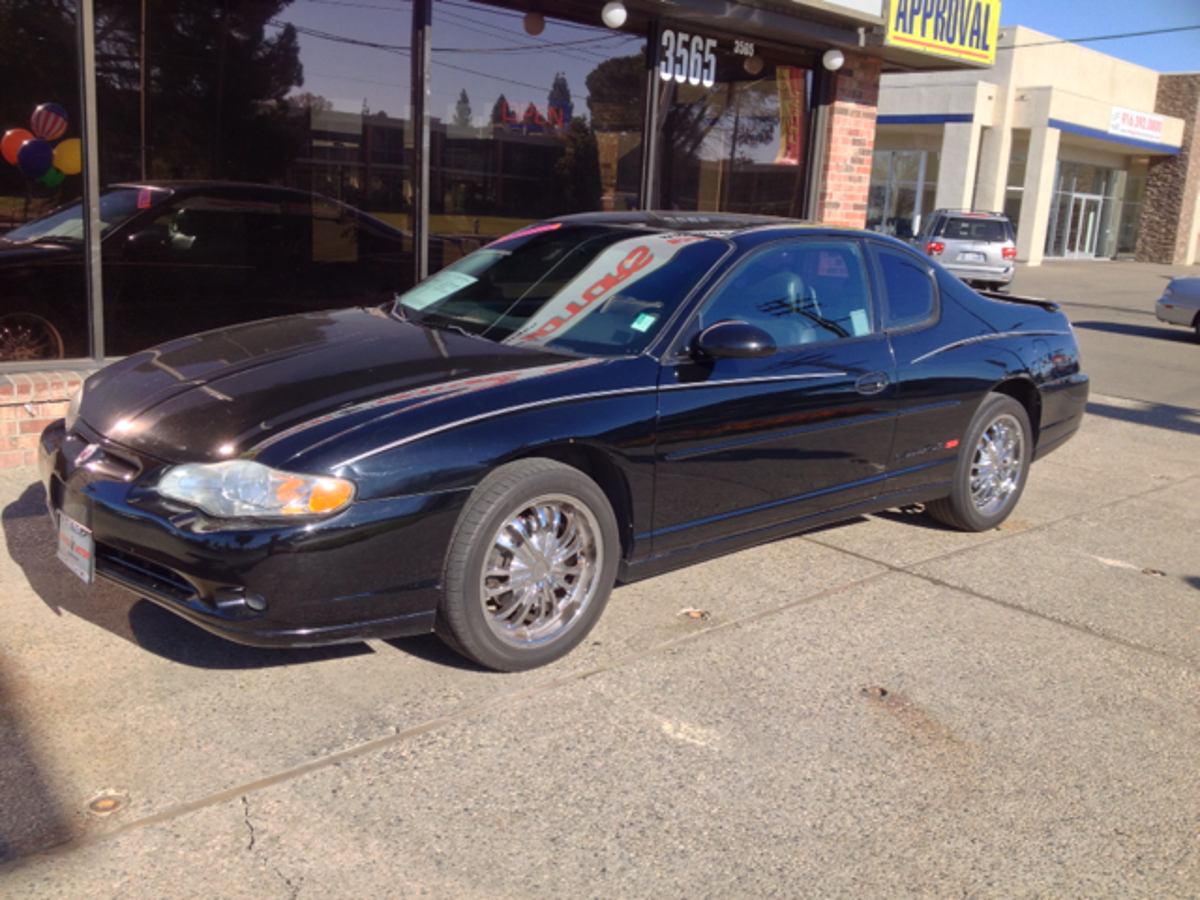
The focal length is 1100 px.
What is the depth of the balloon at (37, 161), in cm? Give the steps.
Endpoints: (34, 138), (34, 179)
Actual span ~ 26.4 cm
Span in the image = 179 - 138 = 41 px
Depth = focal length * actual span / span in the image = 1100 * 26.4 / 41 = 708.3 cm
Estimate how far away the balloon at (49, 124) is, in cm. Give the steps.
Endpoints: (49, 102), (49, 141)
Actual span ~ 25.0 cm
Span in the image = 141 - 102 = 39 px
Depth = focal length * actual span / span in the image = 1100 * 25.0 / 39 = 705.1 cm
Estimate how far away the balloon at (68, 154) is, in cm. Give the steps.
Endpoints: (68, 138), (68, 175)
Actual span ~ 23.1 cm
Span in the image = 175 - 138 = 37 px
Depth = focal length * actual span / span in the image = 1100 * 23.1 / 37 = 686.8 cm
